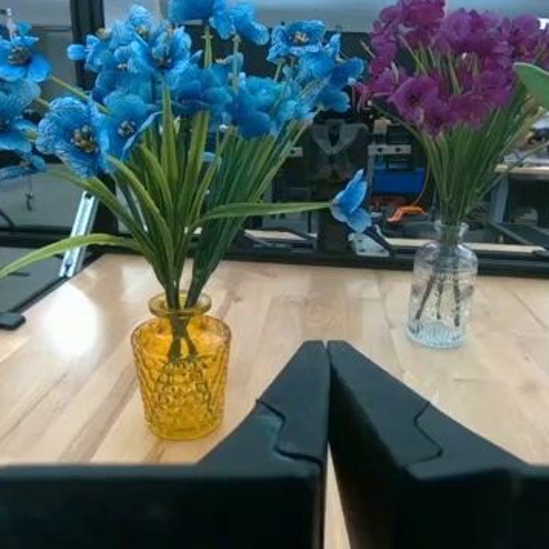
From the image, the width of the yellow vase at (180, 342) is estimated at 6.3 centimeters.
